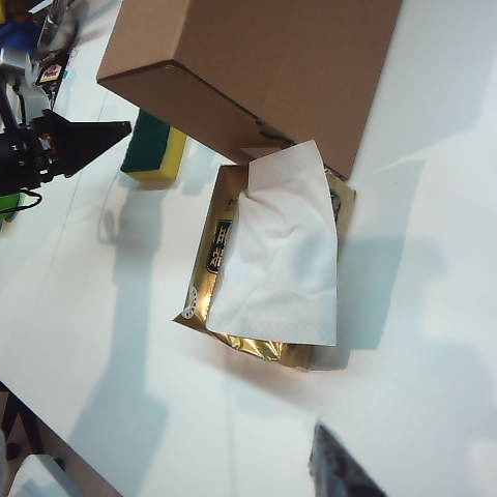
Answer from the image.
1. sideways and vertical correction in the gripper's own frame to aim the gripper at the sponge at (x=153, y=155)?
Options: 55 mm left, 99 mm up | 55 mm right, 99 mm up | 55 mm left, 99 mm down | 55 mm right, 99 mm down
55 mm left, 99 mm down
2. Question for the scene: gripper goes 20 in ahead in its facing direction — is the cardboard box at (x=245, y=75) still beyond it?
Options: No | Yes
No
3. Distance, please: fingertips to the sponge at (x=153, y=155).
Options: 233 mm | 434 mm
434 mm
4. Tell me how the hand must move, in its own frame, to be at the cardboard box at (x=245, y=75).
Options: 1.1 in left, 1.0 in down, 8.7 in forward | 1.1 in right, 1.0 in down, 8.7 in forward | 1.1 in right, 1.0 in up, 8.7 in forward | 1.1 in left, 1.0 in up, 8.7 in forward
1.1 in right, 1.0 in up, 8.7 in forward
